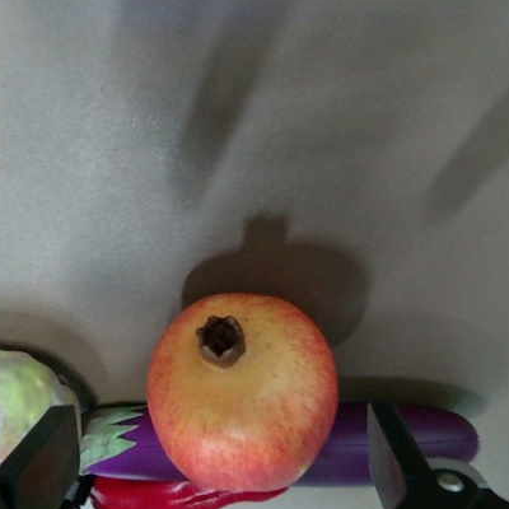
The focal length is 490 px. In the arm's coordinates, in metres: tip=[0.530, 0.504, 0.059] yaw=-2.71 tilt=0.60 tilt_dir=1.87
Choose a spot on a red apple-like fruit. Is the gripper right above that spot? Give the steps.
Red apple-like fruit: at (243, 382)
Where the gripper would land: (225, 399)
Error right in the image: about 0.006 m
Error up in the image: about 0.003 m
Image right, in the arm's axes = (cos(yaw), sin(yaw)) = (cos(-2.71), sin(-2.71)) = (-0.908, -0.418)
Image up, in the arm's axes = (-sin(yaw), cos(yaw)) = (0.418, -0.908)
Move = error right * image right + error up * image up = 0.006 * (-0.908, -0.418) + 0.003 * (0.418, -0.908) = (-0.004, -0.005) m
Goal = tip + move = (0.530, 0.504) + (-0.004, -0.005) = (0.526, 0.499) m
Distance to move = sqrt((-0.004)^2 + (-0.005)^2) = 0.006 m
Lined up (within 0.02 m)? 0.006 < 0.02, so yes
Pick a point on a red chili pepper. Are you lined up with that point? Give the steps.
Red chili pepper: at (149, 503)
Where the gripper would land: (225, 399)
Error right in the image: about -0.053 m
Error up in the image: about -0.148 m
Image right, in the arm's axes = (cos(yaw), sin(yaw)) = (cos(-2.71), sin(-2.71)) = (-0.908, -0.418)
Image up, in the arm's axes = (-sin(yaw), cos(yaw)) = (0.418, -0.908)
Move = error right * image right + error up * image up = -0.053 * (-0.908, -0.418) + (-0.148) * (0.418, -0.908) = (-0.014, 0.157) m
Goal = tip + move = (0.530, 0.504) + (-0.014, 0.157) = (0.516, 0.661) m
Distance to move = sqrt((-0.014)^2 + 0.157^2) = 0.158 m
Lined up (within 0.02 m)? 0.158 >= 0.02, so no
